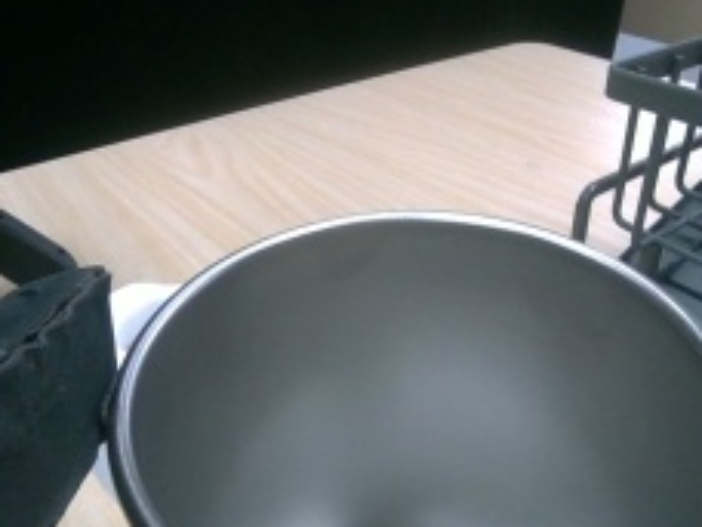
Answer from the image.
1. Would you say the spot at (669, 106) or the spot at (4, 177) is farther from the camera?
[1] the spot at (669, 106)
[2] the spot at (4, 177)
2
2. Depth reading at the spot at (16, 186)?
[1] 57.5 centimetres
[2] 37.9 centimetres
2
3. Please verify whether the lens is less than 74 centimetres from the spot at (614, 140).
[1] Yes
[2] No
1
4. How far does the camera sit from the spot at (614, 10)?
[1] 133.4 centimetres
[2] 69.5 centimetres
1
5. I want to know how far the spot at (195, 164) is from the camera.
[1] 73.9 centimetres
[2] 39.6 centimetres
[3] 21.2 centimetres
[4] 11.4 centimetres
2
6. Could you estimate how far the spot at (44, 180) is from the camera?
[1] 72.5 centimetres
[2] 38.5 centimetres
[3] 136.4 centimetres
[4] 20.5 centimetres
2
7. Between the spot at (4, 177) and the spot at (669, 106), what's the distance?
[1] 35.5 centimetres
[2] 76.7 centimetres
1
